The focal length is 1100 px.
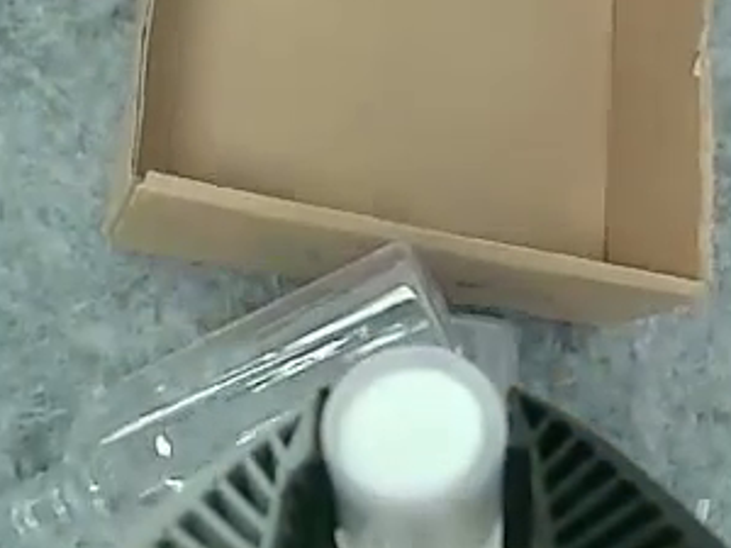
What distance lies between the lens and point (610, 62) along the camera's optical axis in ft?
1.336

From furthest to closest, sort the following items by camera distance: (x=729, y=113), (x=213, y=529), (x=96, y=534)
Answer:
(x=729, y=113), (x=96, y=534), (x=213, y=529)

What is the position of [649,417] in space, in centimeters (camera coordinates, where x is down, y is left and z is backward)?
(5.3, -10.3, -39.1)

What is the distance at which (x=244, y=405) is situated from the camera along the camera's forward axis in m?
0.310

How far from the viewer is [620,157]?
0.391m

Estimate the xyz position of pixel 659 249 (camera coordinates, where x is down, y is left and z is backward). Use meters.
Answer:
(-0.008, -0.099, -0.362)

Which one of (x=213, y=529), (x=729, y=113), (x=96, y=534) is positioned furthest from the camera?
(x=729, y=113)

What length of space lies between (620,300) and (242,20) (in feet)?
0.495

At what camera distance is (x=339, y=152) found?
0.366 m

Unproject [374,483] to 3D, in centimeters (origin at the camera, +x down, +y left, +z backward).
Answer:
(2.4, -0.1, -12.4)

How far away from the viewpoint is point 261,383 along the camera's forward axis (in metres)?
0.313

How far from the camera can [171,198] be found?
283mm

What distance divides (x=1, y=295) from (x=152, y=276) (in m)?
0.039

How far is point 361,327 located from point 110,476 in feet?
0.259

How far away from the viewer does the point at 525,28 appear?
1.299 feet

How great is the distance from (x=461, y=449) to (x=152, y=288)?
0.206 meters

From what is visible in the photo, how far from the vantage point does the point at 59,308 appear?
31.0 cm

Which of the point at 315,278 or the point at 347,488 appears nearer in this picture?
the point at 347,488

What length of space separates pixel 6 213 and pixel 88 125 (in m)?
0.034

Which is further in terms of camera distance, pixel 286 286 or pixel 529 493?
pixel 286 286

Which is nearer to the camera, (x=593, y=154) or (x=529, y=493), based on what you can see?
(x=529, y=493)

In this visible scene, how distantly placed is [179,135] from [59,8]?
49 millimetres

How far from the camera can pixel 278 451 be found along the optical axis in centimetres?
12.3
